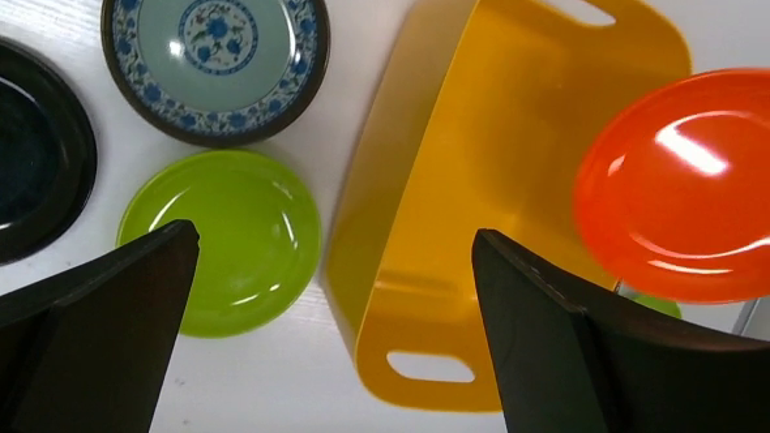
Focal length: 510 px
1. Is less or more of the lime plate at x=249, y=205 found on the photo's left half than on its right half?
More
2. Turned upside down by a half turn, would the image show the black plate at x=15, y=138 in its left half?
No
